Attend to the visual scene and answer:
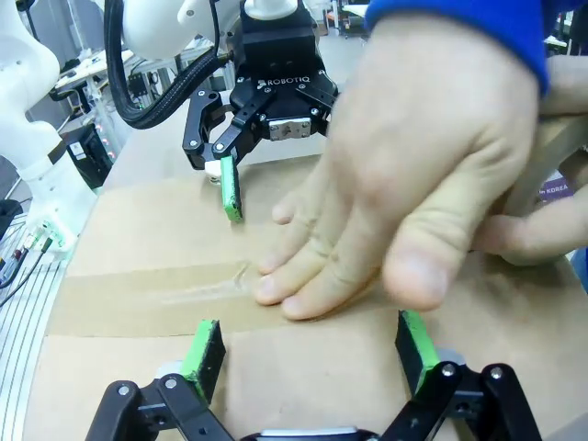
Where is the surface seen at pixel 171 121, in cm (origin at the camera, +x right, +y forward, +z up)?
(-24.7, 61.5, 21.2)

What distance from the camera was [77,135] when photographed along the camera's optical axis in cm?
159.6

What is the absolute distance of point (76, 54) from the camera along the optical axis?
126.71 inches

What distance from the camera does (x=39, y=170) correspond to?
0.459 metres

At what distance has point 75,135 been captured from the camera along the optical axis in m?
1.598

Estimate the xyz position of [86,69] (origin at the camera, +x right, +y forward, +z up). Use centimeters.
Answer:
(-123.9, 156.0, 94.4)

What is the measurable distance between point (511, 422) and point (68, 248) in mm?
713

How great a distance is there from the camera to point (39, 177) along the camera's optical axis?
0.469 meters

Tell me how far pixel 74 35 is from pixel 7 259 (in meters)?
4.170

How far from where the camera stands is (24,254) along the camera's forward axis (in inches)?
22.28

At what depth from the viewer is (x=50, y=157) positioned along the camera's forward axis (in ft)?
1.543

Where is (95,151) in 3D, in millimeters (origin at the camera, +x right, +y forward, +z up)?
(-1172, 1684, 449)

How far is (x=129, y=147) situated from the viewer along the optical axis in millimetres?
560

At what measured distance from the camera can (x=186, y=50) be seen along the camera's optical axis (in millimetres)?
1570

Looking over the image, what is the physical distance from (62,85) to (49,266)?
5.077ft
